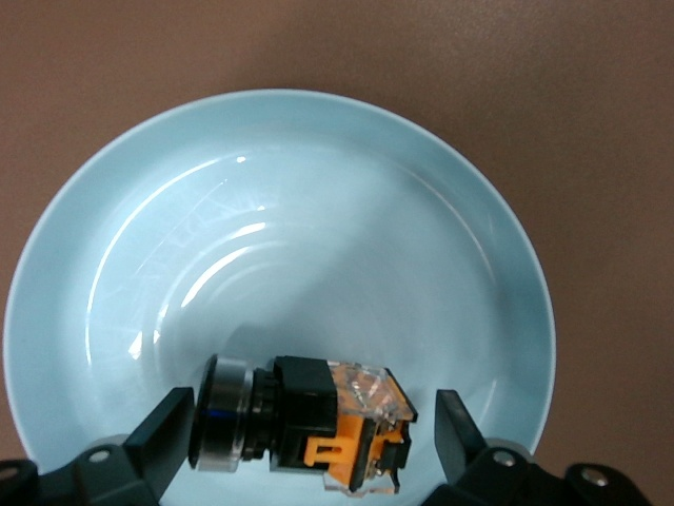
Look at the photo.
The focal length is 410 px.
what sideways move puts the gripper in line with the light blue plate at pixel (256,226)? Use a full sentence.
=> The left/right gap between the gripper fingers and the light blue plate at pixel (256,226) measures 0.019 metres to the left.
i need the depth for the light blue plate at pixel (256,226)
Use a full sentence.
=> From where the picture was taken, the light blue plate at pixel (256,226) is about 0.141 metres away.
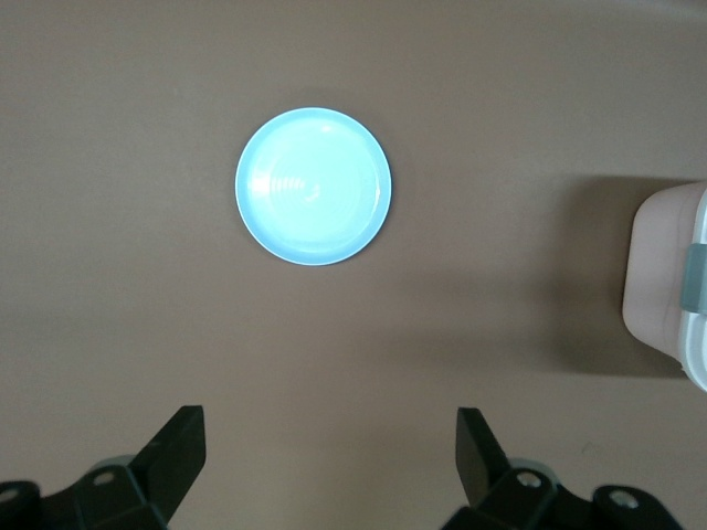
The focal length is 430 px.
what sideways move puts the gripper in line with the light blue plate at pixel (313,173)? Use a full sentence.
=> The left/right gap between the gripper fingers and the light blue plate at pixel (313,173) measures 0.043 metres to the left.
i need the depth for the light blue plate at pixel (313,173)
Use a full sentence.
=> From where the picture was taken, the light blue plate at pixel (313,173) is about 0.517 metres away.
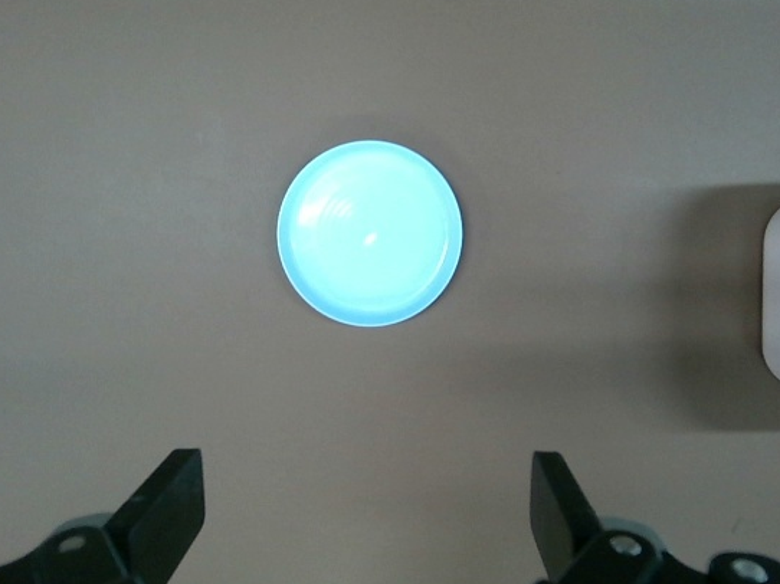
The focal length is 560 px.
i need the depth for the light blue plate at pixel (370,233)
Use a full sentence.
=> From where the picture was taken, the light blue plate at pixel (370,233) is about 0.568 metres away.
